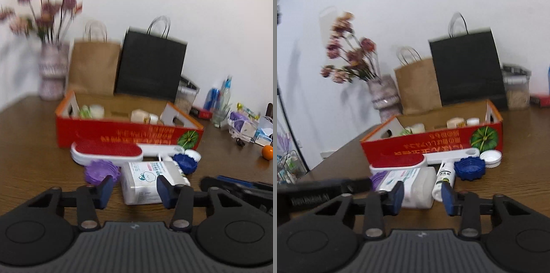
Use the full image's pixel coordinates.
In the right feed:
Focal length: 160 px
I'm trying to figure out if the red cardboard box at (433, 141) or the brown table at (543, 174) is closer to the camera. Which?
the brown table

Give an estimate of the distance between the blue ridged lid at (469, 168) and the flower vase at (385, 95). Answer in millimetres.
approx. 574 millimetres

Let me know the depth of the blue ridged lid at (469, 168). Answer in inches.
approx. 10.4 inches

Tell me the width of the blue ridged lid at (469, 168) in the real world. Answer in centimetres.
approx. 5.3 centimetres

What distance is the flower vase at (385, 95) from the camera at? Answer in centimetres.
approx. 70.6 centimetres

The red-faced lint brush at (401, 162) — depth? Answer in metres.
approx. 0.332 metres

